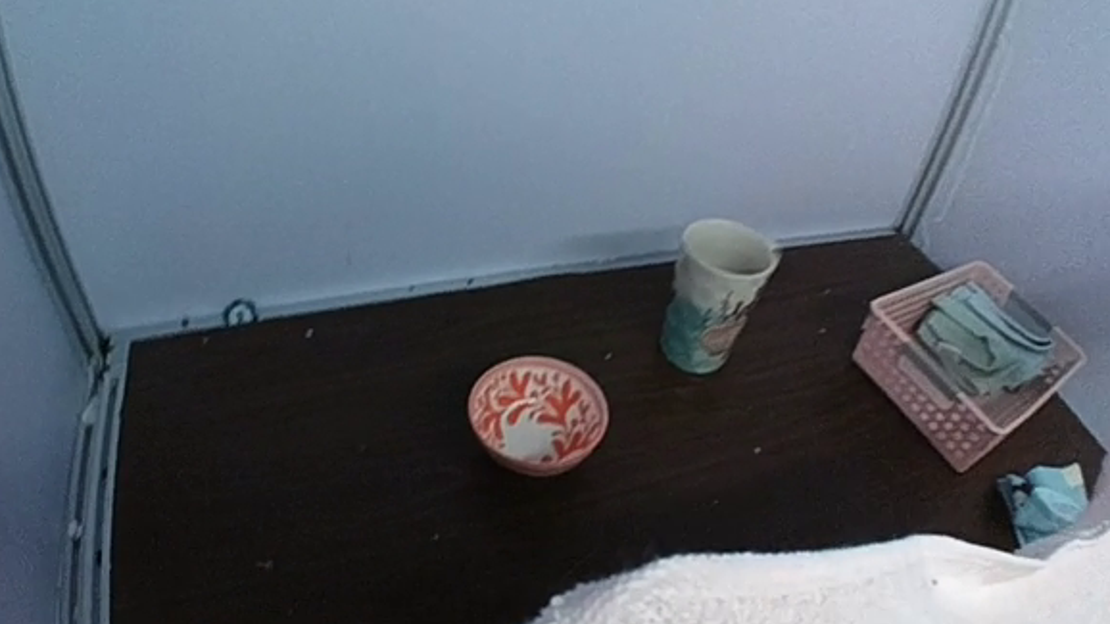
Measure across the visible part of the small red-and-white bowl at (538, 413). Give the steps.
Physical size ~ 10.6 cm
Opposite edges: (486, 447), (590, 378)
Size in pixels = sqrt((590 - 486)**2 + (447 - 378)**2) = 125 px
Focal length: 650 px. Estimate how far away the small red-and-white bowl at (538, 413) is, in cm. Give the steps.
Distance from the camera = focal length * physical size / size in pixels = 650 * 10.6 / 125 = 55.1 cm
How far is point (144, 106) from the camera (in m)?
0.486
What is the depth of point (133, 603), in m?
0.400
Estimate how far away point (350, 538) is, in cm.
47.7
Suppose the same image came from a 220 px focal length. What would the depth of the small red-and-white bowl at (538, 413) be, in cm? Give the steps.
Distance from the camera = focal length * physical size / size in pixels = 220 * 10.6 / 125 = 18.7 cm
